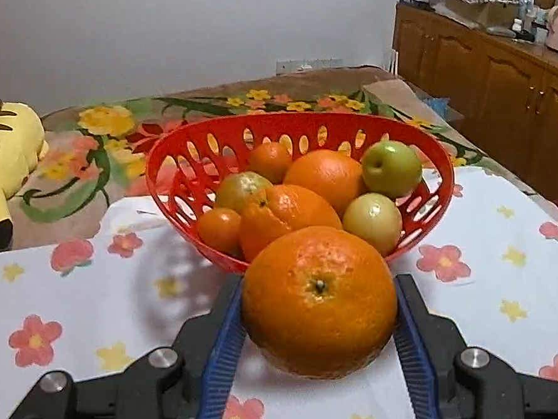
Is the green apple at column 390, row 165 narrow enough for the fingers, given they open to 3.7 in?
Yes

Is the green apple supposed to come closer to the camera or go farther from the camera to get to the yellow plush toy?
farther

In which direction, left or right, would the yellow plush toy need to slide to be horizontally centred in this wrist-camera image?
right

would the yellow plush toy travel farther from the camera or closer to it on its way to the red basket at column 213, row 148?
closer

